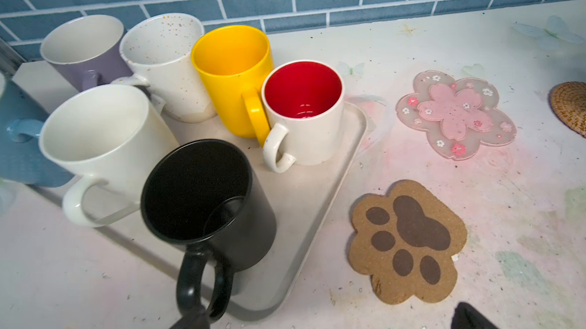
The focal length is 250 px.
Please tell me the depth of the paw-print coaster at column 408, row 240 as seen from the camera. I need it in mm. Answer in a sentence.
Measured from the camera, the paw-print coaster at column 408, row 240 is 260 mm away.
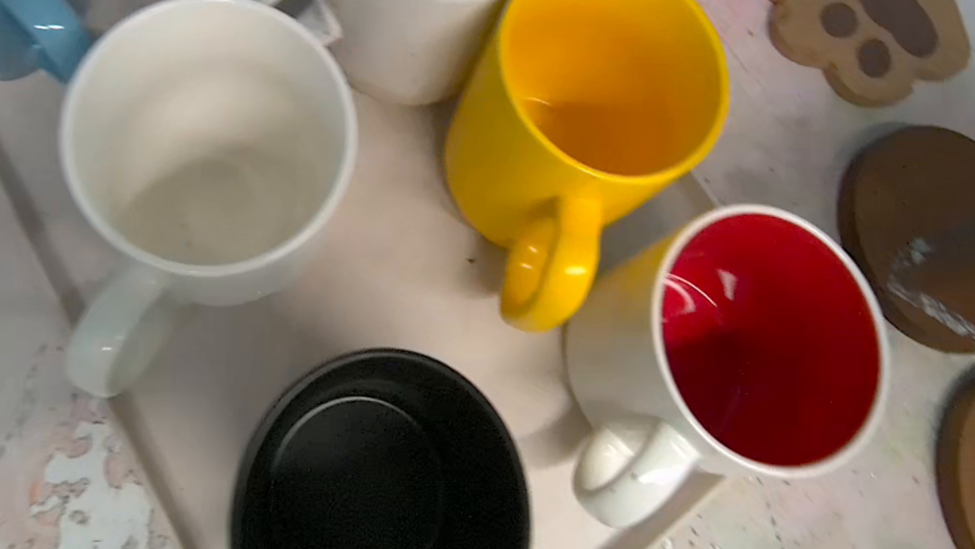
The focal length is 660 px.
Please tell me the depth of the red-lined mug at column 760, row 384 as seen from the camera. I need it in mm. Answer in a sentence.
Measured from the camera, the red-lined mug at column 760, row 384 is 264 mm away.
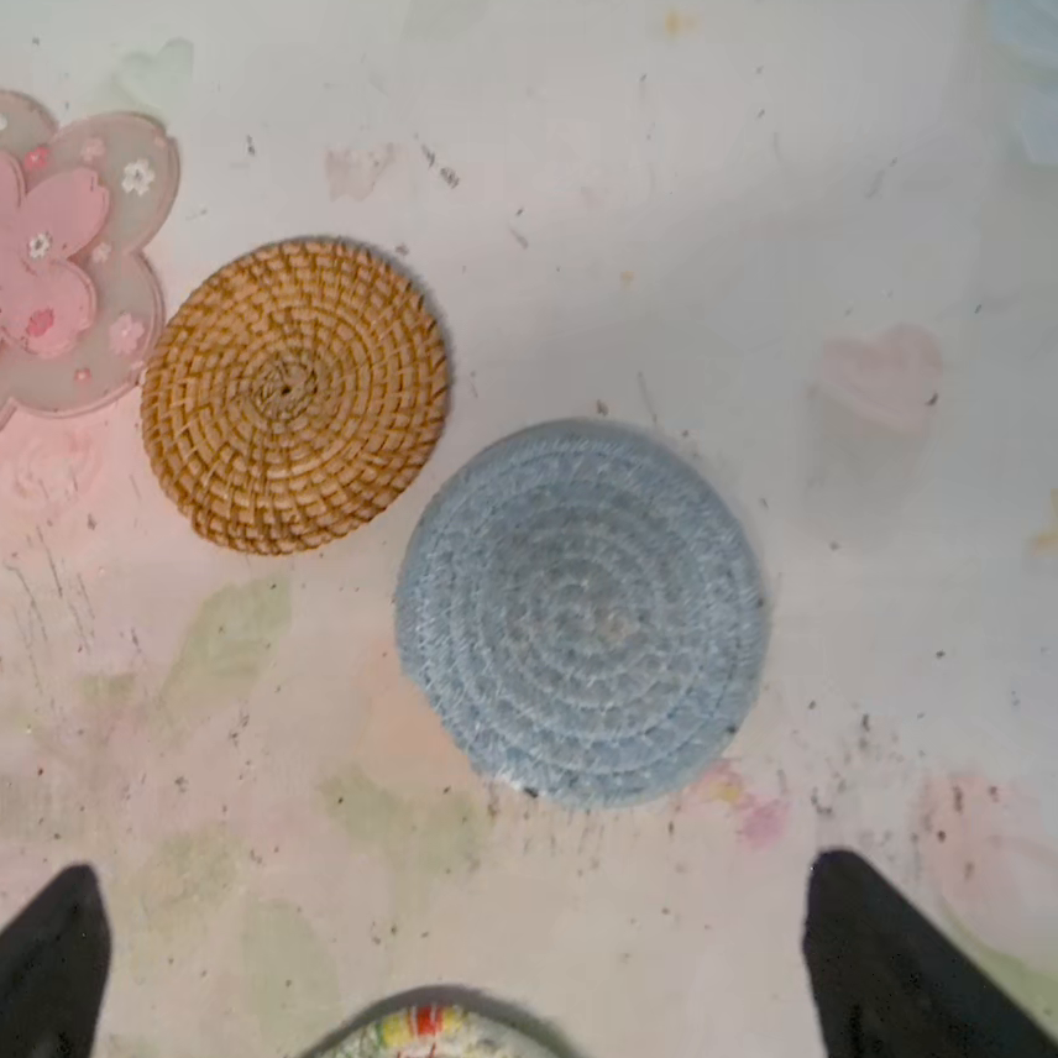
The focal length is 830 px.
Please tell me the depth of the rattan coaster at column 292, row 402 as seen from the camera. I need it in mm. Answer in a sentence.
Measured from the camera, the rattan coaster at column 292, row 402 is 294 mm away.
